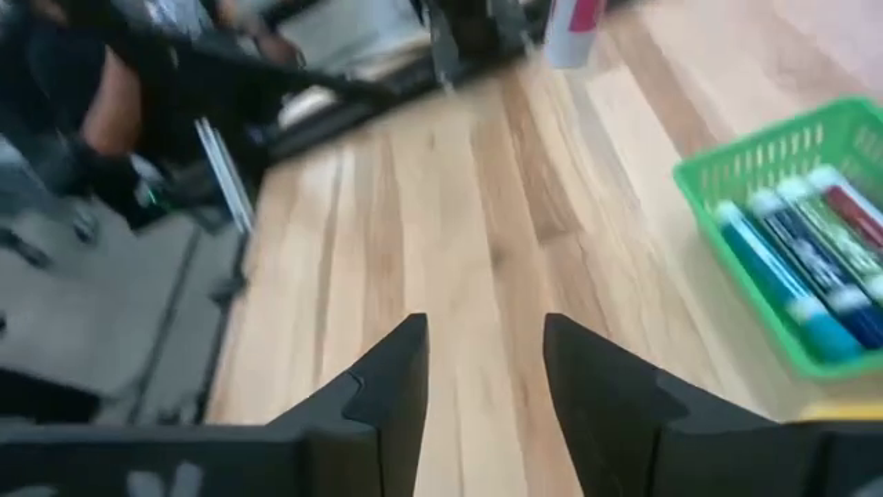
| sideways move to the marker at (832,282) | 21.5 centimeters right |
